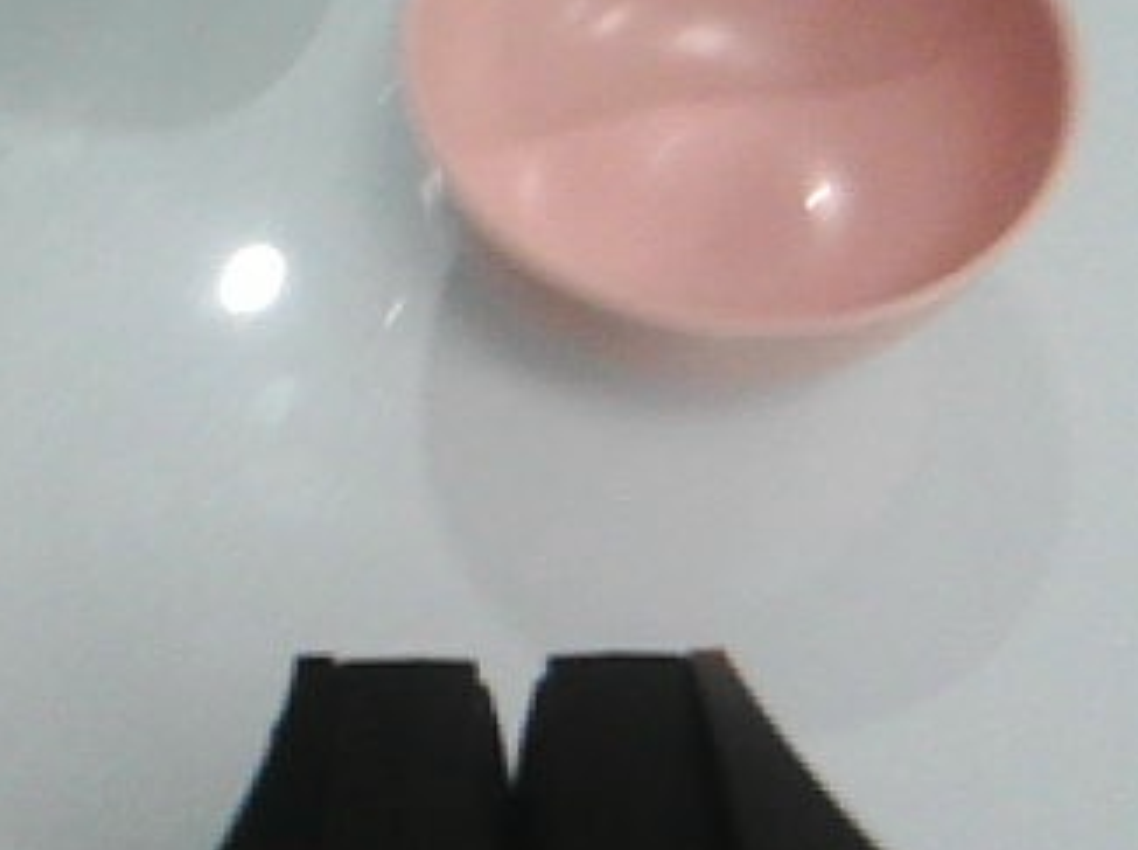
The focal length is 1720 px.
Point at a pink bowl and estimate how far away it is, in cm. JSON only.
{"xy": [744, 71], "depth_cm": 38.5}
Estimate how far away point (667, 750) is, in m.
0.102
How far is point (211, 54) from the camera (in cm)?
41.0
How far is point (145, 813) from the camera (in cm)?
31.4
